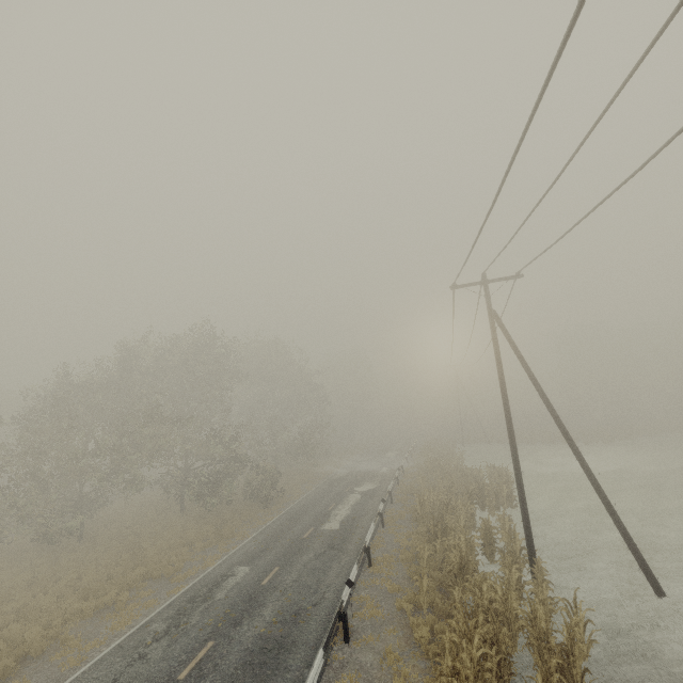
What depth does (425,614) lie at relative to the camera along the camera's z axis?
11.7m

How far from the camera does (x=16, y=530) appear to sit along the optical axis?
70.5 feet

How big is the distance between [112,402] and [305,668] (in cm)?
2275

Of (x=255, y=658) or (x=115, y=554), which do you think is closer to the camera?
(x=255, y=658)

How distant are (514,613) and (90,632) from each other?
49.0 feet

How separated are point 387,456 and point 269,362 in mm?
20528

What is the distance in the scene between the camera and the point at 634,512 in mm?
19750

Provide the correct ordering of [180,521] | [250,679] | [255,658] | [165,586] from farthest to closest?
[180,521], [165,586], [255,658], [250,679]

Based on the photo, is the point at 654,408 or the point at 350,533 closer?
the point at 350,533

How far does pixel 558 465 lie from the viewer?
111 feet

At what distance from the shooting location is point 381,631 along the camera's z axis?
11.0 meters

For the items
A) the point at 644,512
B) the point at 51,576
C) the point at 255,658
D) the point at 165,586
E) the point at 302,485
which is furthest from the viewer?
the point at 302,485

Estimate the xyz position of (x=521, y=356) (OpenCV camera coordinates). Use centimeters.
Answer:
(740, 64, 1405)

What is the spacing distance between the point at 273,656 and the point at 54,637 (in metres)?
9.04

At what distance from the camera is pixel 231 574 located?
15.6m

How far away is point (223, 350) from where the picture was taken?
2761cm

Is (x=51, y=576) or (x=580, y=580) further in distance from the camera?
(x=51, y=576)

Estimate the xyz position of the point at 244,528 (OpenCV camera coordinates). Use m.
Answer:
(-6.44, 12.49, 22.77)

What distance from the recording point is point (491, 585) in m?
10.9

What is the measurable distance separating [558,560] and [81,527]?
29004mm
